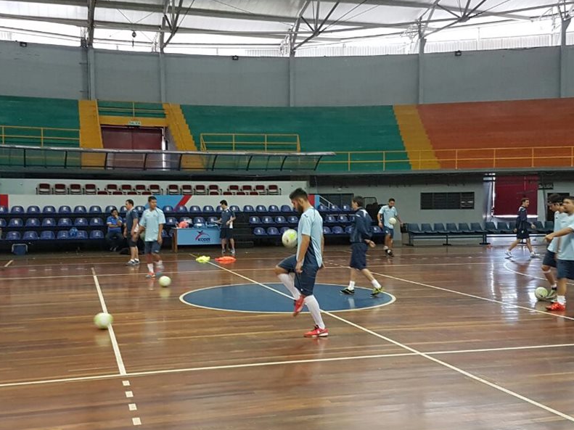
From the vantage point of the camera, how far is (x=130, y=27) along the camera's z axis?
27509 mm

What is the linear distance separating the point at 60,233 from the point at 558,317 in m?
16.7

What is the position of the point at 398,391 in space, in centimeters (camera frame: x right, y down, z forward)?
(103, 163, 500)

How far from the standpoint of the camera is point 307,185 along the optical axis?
25.3 metres

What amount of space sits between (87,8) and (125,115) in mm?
5330

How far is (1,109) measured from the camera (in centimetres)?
2487

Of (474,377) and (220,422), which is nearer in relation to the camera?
(220,422)

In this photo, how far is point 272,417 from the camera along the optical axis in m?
4.30

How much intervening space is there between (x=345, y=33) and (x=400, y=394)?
28567mm

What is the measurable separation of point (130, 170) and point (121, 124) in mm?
4982

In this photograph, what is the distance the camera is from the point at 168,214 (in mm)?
21129

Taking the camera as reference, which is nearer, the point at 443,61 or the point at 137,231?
the point at 137,231

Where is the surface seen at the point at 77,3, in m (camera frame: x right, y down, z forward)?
(-9.79, -9.84, 24.46)

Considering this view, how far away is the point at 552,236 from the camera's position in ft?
28.2

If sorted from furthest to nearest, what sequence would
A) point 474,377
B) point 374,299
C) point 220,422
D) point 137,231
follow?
1. point 137,231
2. point 374,299
3. point 474,377
4. point 220,422

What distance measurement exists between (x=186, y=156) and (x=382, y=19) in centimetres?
1334

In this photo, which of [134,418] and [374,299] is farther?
[374,299]

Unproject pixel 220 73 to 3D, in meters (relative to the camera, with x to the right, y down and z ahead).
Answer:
(-3.73, -7.84, 29.52)

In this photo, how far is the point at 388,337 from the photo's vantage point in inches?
278

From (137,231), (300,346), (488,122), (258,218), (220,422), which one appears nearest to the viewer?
(220,422)

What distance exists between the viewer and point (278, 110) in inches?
1127

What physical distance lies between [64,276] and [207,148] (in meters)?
14.6

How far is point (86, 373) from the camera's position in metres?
5.32
